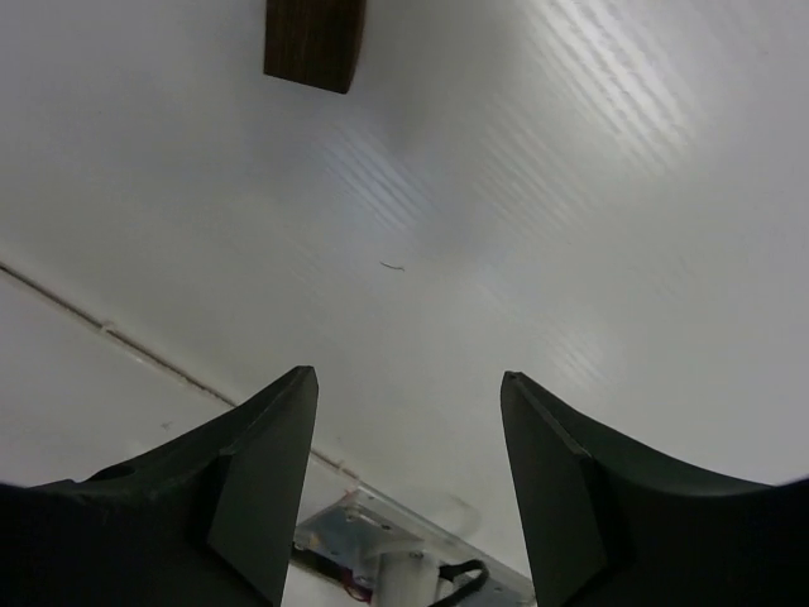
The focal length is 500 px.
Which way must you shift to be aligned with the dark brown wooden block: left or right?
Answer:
left
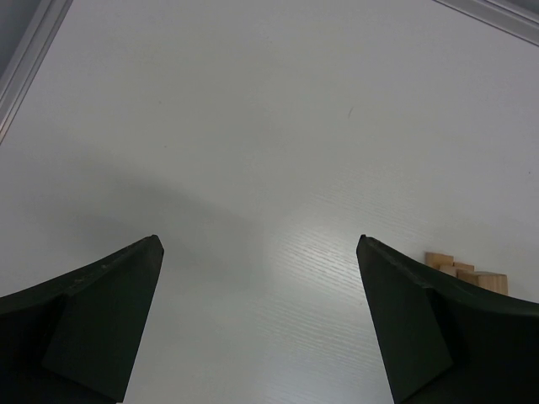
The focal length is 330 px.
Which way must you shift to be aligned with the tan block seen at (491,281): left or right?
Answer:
right
